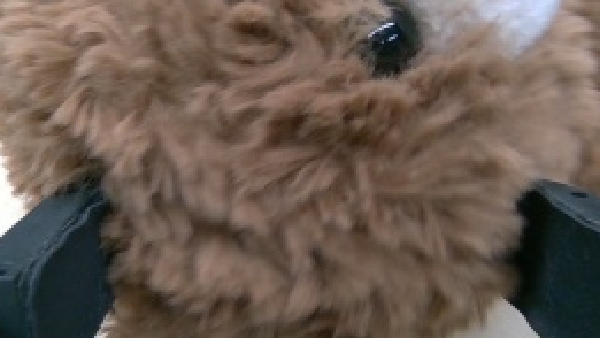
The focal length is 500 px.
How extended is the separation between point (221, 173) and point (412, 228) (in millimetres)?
33

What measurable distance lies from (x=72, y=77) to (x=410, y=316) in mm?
72

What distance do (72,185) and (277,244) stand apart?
0.039 meters

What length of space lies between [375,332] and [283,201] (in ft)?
0.091

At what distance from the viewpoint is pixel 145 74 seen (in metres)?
0.083

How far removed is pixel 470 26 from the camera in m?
0.084

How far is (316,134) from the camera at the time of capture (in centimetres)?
8.2

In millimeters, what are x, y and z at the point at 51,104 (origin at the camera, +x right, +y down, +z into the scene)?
(-45, -12, 88)

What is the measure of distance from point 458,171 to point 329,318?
0.108ft

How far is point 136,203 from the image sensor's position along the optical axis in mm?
84

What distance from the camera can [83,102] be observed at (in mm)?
85

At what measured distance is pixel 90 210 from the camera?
8.1cm

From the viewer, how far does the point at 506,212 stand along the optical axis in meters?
0.088

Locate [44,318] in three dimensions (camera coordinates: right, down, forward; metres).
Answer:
(-0.034, 0.020, 0.064)

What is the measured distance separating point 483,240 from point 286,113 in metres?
0.040

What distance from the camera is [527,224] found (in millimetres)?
89

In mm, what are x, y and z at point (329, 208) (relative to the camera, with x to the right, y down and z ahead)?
(5, 6, 82)

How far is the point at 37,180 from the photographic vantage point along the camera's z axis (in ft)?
0.298
